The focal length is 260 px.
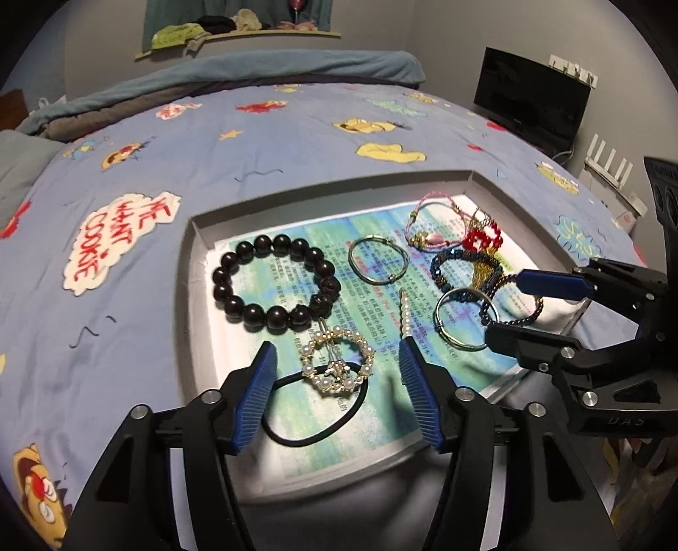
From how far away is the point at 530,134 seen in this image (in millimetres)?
988

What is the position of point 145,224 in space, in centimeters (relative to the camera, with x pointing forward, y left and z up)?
(21.1, 19.9, 5.8)

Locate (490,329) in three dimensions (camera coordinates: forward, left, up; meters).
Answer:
(0.118, -0.079, -0.026)

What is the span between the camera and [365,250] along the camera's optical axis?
205 millimetres

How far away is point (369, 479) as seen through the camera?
10.1 centimetres

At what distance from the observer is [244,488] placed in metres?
0.091

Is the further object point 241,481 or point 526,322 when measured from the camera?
point 526,322

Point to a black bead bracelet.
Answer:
(273,284)

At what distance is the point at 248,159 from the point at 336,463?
0.342 meters

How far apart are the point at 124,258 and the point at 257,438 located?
0.198 m

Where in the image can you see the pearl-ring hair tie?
(337, 367)

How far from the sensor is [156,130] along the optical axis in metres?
0.414

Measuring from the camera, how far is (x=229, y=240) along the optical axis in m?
0.197

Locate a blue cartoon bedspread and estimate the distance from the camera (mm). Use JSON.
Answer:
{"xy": [297, 140], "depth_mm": 355}

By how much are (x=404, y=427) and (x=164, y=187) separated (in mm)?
345

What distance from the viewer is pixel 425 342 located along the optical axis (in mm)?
155

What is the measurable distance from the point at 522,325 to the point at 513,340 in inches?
2.88

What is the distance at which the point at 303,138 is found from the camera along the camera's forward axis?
362mm

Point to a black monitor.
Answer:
(532,100)

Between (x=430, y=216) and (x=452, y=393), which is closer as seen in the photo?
(x=452, y=393)

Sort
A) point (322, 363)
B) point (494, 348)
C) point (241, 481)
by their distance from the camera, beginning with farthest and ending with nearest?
point (322, 363), point (494, 348), point (241, 481)

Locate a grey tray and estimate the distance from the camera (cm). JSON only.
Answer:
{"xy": [193, 271], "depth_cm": 16.2}
